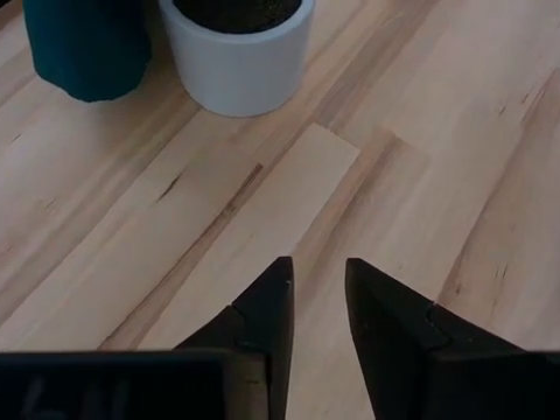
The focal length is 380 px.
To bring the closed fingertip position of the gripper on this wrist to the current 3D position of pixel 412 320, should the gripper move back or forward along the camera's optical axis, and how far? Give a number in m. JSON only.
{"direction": "back", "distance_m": 0.042}

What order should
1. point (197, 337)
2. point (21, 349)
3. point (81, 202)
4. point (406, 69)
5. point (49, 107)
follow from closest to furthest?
1. point (197, 337)
2. point (21, 349)
3. point (81, 202)
4. point (49, 107)
5. point (406, 69)

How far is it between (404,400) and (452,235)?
0.691ft

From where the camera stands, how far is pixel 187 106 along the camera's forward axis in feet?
0.901

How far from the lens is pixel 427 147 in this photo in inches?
10.83

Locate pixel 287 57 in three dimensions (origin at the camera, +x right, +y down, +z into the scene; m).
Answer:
(0.005, -0.094, 0.235)

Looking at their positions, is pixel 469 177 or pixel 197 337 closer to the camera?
pixel 197 337

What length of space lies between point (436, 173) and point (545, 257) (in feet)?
0.300

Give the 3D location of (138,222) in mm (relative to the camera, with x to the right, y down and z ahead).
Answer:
(-92, 8, 246)

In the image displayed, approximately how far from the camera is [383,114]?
28.2 centimetres

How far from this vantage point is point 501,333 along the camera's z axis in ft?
0.767

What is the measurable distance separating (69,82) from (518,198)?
0.300 m

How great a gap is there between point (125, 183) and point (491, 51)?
0.305 m

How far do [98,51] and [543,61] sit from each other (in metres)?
0.335

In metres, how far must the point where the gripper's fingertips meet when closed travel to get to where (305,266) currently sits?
0.134

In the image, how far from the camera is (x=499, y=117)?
0.287m

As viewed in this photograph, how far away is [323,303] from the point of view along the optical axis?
0.235 metres

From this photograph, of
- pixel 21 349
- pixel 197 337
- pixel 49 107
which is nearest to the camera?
pixel 197 337

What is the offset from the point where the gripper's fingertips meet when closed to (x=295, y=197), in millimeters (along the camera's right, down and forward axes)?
(-1, -29, 148)

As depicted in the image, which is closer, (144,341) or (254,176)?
(144,341)

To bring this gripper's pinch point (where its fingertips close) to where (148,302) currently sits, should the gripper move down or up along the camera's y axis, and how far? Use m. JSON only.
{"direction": "down", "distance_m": 0.036}

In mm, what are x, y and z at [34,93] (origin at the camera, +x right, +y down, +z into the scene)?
(-175, -83, 270)

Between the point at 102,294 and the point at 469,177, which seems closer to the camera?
the point at 102,294

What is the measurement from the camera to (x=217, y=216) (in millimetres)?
250

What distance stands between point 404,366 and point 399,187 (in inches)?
8.35

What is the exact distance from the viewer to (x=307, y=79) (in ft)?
0.950

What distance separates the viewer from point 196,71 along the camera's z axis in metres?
0.241
